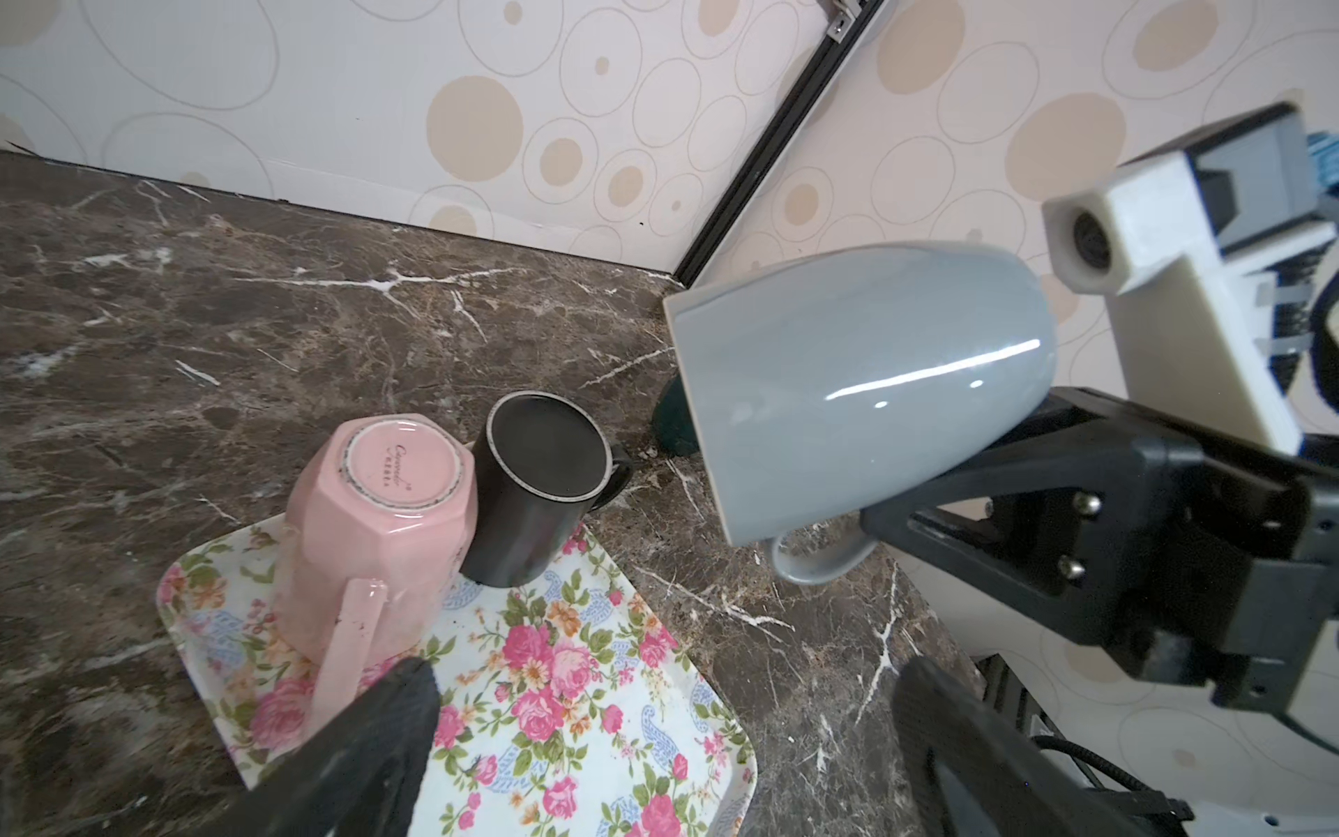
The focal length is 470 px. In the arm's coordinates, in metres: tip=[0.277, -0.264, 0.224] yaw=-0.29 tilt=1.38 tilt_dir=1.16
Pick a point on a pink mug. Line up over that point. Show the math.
Pink mug: at (383, 501)
Going straight down, the gripper lands: below the picture
Gap right in the picture ≈ -0.069 m
Gap up in the picture ≈ 0.087 m
Picture right, in the arm's axes = (cos(yaw), sin(yaw)) = (cos(-0.29), sin(-0.29)) = (0.958, -0.286)
Picture up, in the arm's axes = (-sin(yaw), cos(yaw)) = (0.286, 0.958)
Move = gap right * picture right + gap up * picture up = -0.069 * (0.958, -0.286) + 0.087 * (0.286, 0.958) = (-0.041, 0.103) m
New position = tip + move = (0.277, -0.264) + (-0.041, 0.103) = (0.236, -0.161) m
Length of the move = sqrt((-0.041)^2 + 0.103^2) = 0.111 m
Lined up already (within 0.02 m)? 0.111 >= 0.02, so no
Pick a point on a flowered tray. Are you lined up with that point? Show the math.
Flowered tray: at (588, 736)
Going straight down, the gripper lands: below the picture
Gap right in the picture ≈ 0.082 m
Gap up in the picture ≈ 0.064 m
Picture right, in the arm's axes = (cos(yaw), sin(yaw)) = (cos(-0.29), sin(-0.29)) = (0.958, -0.286)
Picture up, in the arm's axes = (-sin(yaw), cos(yaw)) = (0.286, 0.958)
Move = gap right * picture right + gap up * picture up = 0.082 * (0.958, -0.286) + 0.064 * (0.286, 0.958) = (0.097, 0.038) m
New position = tip + move = (0.277, -0.264) + (0.097, 0.038) = (0.374, -0.226) m
Length of the move = sqrt(0.097^2 + 0.038^2) = 0.104 m
Lined up (within 0.02 m)? 0.104 >= 0.02, so no
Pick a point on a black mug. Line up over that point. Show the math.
Black mug: at (551, 472)
Going straight down, the gripper lands: below the picture
Gap right in the picture ≈ -0.002 m
Gap up in the picture ≈ 0.149 m
Picture right, in the arm's axes = (cos(yaw), sin(yaw)) = (cos(-0.29), sin(-0.29)) = (0.958, -0.286)
Picture up, in the arm's axes = (-sin(yaw), cos(yaw)) = (0.286, 0.958)
Move = gap right * picture right + gap up * picture up = -0.002 * (0.958, -0.286) + 0.149 * (0.286, 0.958) = (0.041, 0.143) m
New position = tip + move = (0.277, -0.264) + (0.041, 0.143) = (0.318, -0.121) m
Length of the move = sqrt(0.041^2 + 0.143^2) = 0.149 m
Lined up already (within 0.02 m)? 0.149 >= 0.02, so no
